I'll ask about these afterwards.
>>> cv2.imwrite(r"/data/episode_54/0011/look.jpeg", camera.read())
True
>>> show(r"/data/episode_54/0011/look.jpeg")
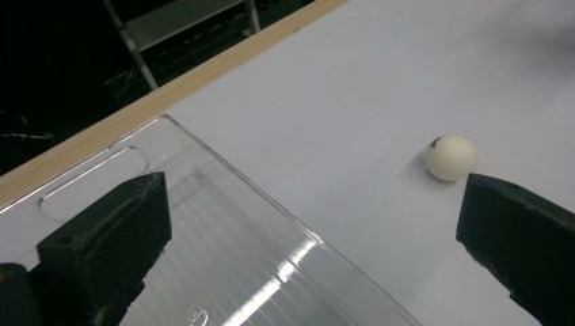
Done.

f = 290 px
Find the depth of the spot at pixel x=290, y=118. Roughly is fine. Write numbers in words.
thirty-five centimetres

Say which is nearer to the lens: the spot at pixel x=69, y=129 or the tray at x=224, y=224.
the tray at x=224, y=224

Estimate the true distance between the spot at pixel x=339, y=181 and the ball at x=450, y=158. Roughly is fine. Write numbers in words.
nine centimetres

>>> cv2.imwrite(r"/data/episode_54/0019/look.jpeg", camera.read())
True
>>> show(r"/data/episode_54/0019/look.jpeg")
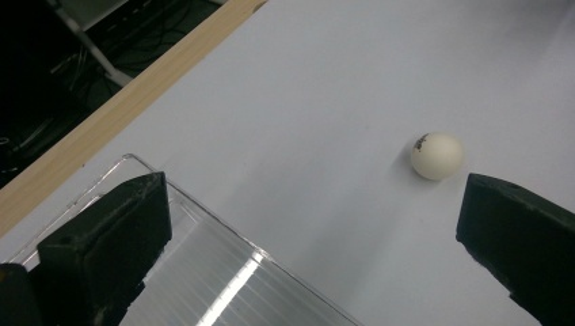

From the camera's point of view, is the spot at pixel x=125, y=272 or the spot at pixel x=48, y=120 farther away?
the spot at pixel x=48, y=120

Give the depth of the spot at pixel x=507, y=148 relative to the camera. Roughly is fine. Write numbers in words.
twenty-six centimetres

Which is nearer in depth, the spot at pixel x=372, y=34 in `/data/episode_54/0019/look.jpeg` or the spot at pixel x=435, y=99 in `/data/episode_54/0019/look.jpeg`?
the spot at pixel x=435, y=99 in `/data/episode_54/0019/look.jpeg`

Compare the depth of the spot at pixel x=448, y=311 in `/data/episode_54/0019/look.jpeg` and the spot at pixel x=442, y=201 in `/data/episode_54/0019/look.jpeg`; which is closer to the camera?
the spot at pixel x=448, y=311 in `/data/episode_54/0019/look.jpeg`

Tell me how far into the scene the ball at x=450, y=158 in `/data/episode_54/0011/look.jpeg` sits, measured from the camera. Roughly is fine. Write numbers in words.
twenty-three centimetres

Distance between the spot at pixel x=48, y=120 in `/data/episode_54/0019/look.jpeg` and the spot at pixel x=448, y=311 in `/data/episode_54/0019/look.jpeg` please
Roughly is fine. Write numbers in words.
one hundred fifty-seven centimetres

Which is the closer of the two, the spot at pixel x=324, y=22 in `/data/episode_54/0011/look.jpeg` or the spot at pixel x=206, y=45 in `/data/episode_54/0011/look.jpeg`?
the spot at pixel x=324, y=22 in `/data/episode_54/0011/look.jpeg`

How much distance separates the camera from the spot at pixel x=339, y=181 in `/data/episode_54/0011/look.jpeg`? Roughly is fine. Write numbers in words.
twenty-eight centimetres

